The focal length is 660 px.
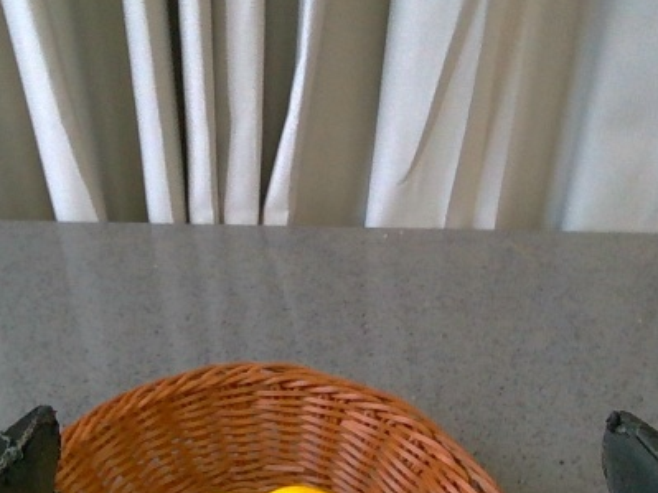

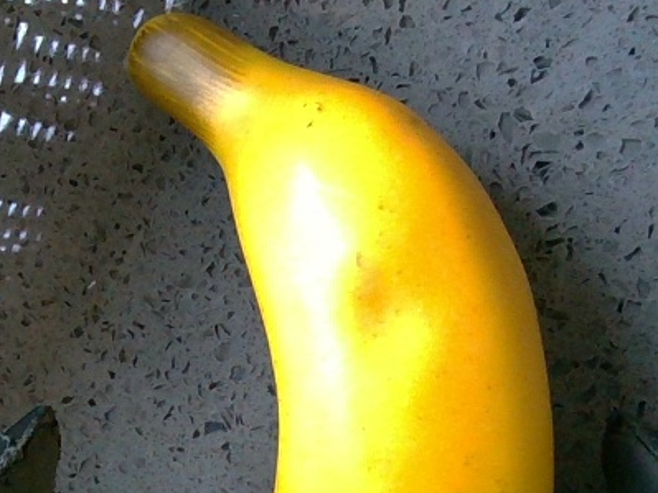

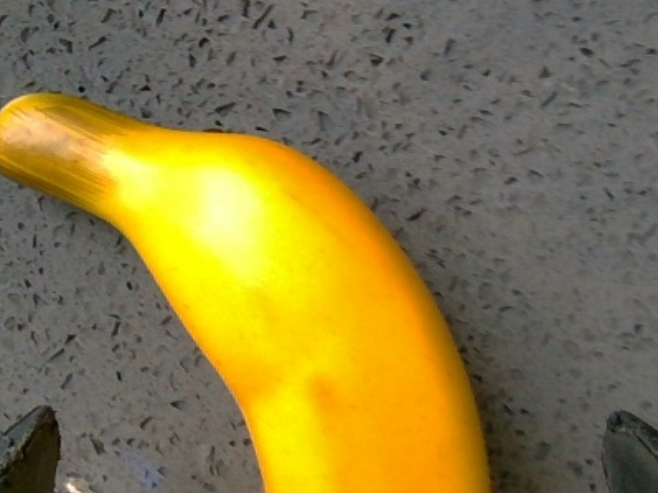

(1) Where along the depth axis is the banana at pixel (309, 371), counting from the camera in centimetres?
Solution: ~9.0 centimeters
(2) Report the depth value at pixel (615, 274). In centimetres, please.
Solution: ~13.3 centimeters
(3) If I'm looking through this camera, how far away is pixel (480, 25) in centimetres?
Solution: ~12.5 centimeters
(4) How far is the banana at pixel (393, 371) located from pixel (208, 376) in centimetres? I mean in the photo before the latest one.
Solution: ~5.5 centimeters
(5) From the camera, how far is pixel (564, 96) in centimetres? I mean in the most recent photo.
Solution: ~12.8 centimeters
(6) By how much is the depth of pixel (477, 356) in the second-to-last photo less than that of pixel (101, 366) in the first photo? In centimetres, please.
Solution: 37.6 centimeters
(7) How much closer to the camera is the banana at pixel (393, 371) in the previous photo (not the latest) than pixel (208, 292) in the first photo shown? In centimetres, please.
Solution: 46.3 centimeters
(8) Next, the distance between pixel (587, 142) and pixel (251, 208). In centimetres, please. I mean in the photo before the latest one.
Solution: ~5.7 centimeters
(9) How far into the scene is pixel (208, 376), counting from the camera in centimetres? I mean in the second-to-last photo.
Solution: ~12.4 centimeters
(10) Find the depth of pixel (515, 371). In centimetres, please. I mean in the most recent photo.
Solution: ~13.2 centimeters
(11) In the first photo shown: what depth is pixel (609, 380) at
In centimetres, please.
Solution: ~46.5 centimeters
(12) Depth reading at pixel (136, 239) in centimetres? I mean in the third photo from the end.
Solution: ~61.1 centimeters
